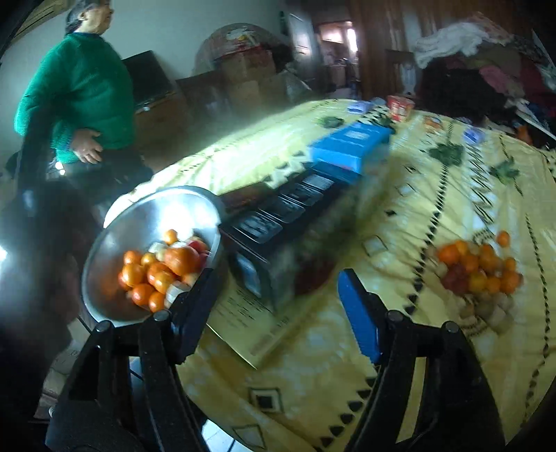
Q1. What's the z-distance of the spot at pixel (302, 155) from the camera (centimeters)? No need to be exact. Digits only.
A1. 61

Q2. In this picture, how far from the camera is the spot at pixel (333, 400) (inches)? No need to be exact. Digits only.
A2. 6

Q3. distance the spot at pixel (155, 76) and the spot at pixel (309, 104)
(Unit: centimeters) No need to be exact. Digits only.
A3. 114

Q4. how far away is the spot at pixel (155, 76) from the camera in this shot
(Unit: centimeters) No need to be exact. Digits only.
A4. 111

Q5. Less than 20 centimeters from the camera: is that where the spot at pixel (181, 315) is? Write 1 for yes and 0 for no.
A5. 1

